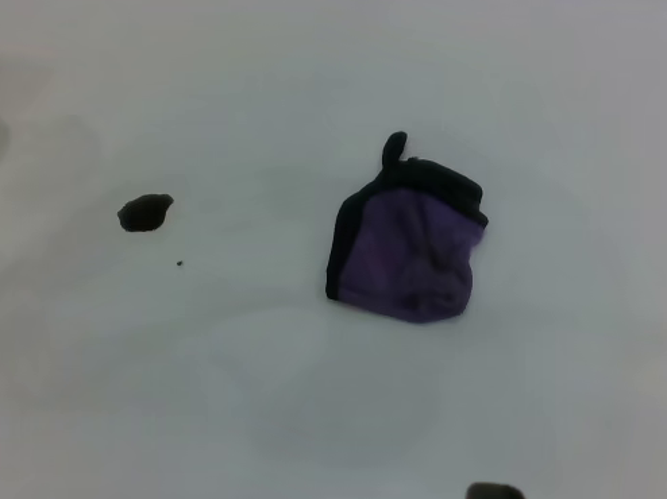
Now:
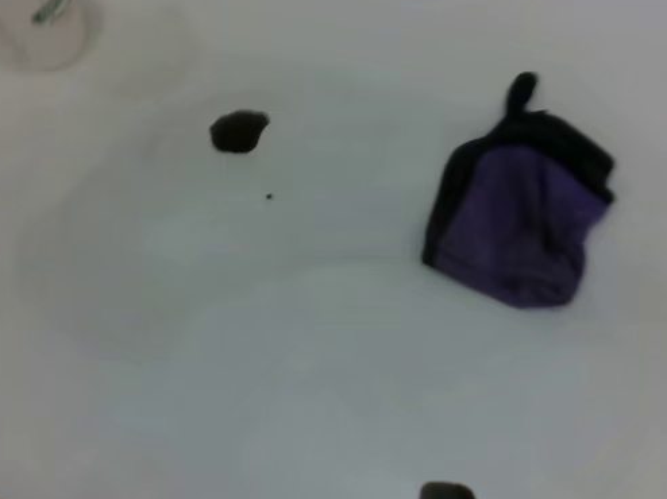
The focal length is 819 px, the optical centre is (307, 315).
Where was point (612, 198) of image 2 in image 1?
[486, 221]
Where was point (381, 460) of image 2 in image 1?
[314, 479]
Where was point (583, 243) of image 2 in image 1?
[468, 261]
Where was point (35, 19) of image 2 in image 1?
out of view
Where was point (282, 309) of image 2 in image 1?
[203, 358]
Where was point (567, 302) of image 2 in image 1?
[462, 312]
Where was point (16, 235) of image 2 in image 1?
out of view
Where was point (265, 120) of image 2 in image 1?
[168, 200]
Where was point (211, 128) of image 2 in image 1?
[119, 214]
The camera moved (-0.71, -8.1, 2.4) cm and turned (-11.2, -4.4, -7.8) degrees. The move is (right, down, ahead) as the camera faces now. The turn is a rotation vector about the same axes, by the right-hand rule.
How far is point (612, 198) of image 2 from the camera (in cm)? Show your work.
Same point in image 1: (486, 221)
Lens distortion: small
With the camera's turn undone = (486, 221) rotated by (11.2, 4.4, 7.8) degrees = (585, 81)
Shift in y = 81 − 198 = -117 px
Pixels from centre = 81 − 315 = -234 px
Depth = (focal length × move down − pixels from centre × move ahead) / shift = (819 × (-8.1) − (-234) × 2.4) / (-117) = (-6633.9 − (-561.6)) / (-117) = -6072.3 / (-117) = 51.9 cm
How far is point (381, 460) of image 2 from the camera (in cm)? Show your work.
Same point in image 1: (314, 479)
Lens distortion: small
With the camera's turn undone = (314, 479) rotated by (11.2, 4.4, 7.8) degrees = (365, 321)
Shift in y = 321 − 460 = -139 px
Pixels from centre = 321 − 315 = 6 px
Depth = (focal length × move down − pixels from centre × move ahead) / shift = (819 × (-8.1) − 6 × 2.4) / (-139) = (-6633.9 − 14.4) / (-139) = -6648.3 / (-139) = 47.8 cm
